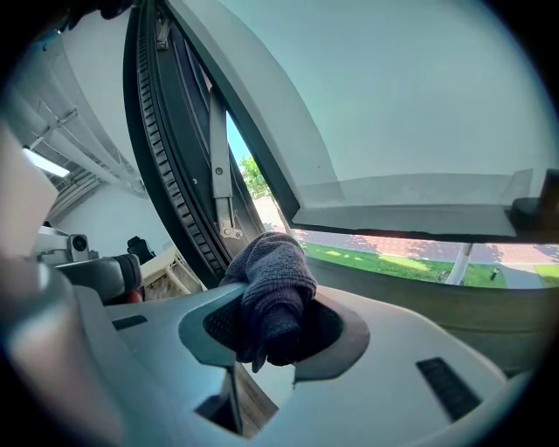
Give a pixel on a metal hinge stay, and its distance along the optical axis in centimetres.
x=219, y=165, 18.5 centimeters
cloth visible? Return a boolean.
true
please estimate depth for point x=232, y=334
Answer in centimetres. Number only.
6.9
